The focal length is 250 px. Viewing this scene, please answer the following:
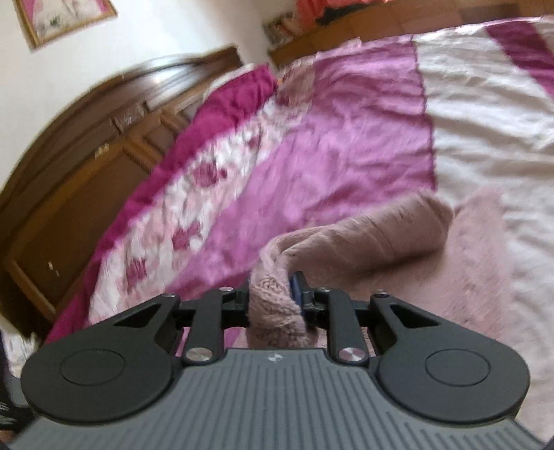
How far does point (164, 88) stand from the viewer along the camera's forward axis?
1222 mm

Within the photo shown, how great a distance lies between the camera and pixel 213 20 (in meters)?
1.597

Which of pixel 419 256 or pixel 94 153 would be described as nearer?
pixel 419 256

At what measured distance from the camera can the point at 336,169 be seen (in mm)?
457

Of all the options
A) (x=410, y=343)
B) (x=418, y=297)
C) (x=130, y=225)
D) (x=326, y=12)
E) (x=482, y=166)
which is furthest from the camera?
(x=326, y=12)

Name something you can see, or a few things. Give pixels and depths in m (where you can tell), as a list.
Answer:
- bedspread (346, 137): 0.533 m
- pink sweater (374, 239)
- wooden headboard (86, 145): 0.881 m

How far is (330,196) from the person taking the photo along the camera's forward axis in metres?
0.402

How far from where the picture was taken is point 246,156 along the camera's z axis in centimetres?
80.2

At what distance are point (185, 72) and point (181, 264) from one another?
135.0 cm

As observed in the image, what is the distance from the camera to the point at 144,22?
1118 mm

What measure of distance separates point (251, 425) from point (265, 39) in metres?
2.730

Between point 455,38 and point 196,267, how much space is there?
39.50 inches

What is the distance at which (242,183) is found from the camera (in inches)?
24.88

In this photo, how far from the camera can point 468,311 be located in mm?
157

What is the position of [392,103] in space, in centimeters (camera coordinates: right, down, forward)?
(26.9, -26.2, 51.8)

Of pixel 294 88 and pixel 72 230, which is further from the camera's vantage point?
pixel 294 88

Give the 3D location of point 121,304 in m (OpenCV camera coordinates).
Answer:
(-0.344, 0.196, 0.472)

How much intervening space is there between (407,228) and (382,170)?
0.767 ft
